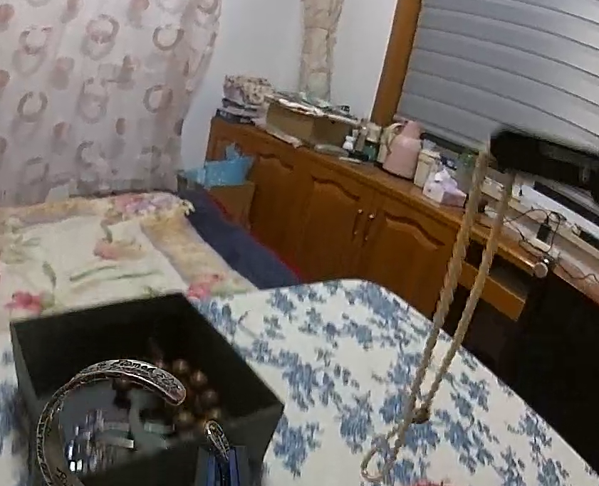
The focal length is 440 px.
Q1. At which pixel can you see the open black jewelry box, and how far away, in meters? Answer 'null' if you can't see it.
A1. (223, 369), 0.27 metres

